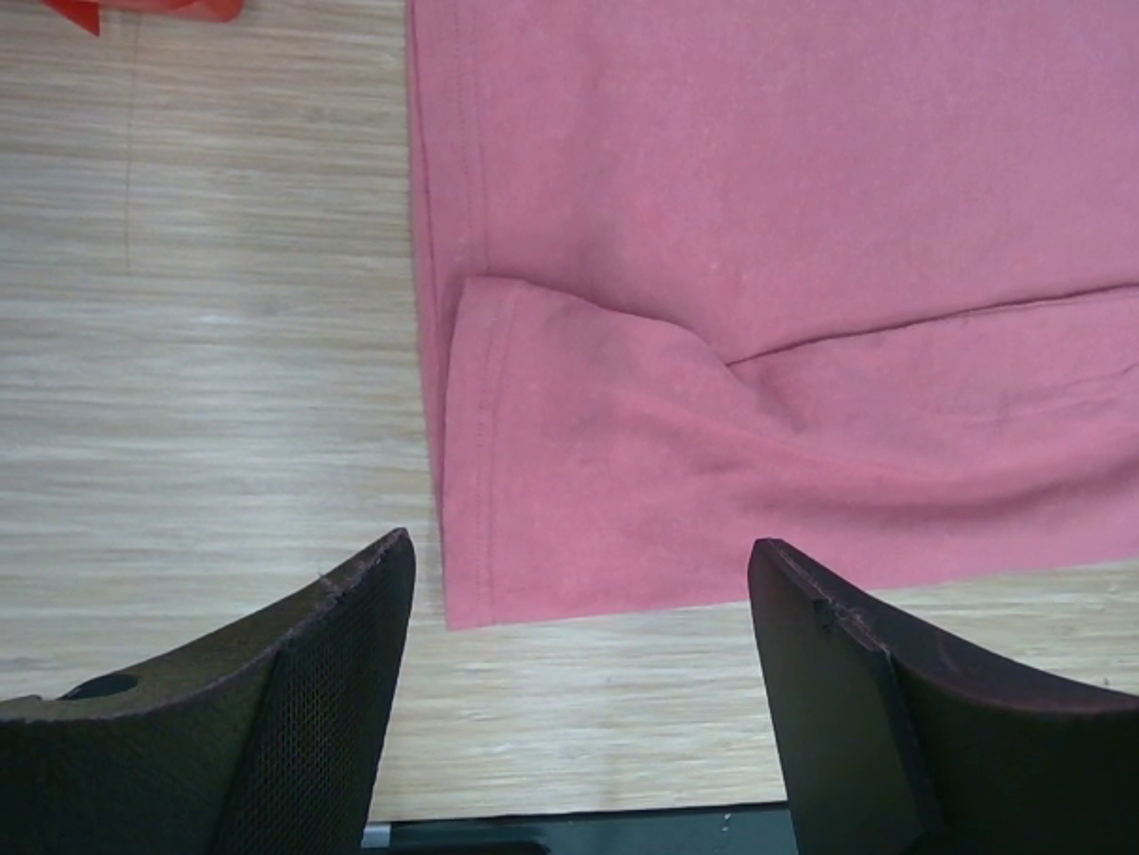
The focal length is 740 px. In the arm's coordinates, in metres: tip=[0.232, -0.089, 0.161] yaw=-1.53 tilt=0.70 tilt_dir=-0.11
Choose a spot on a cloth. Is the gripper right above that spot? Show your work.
Cloth: at (831, 277)
Spot straight below the gripper: (541, 433)
Error right in the picture ≈ 0.118 m
Error up in the picture ≈ 0.062 m
Picture right, in the arm's axes = (cos(yaw), sin(yaw)) = (cos(-1.53), sin(-1.53)) = (0.041, -0.999)
Picture up, in the arm's axes = (-sin(yaw), cos(yaw)) = (0.999, 0.041)
Move = error right * picture right + error up * picture up = 0.118 * (0.041, -0.999) + 0.062 * (0.999, 0.041) = (0.067, -0.115) m
New position = tip + move = (0.232, -0.089) + (0.067, -0.115) = (0.299, -0.204) m
Length of the move = sqrt(0.067^2 + (-0.115)^2) = 0.133 m
Lined up (within 0.02 m)? 0.133 >= 0.02, so no
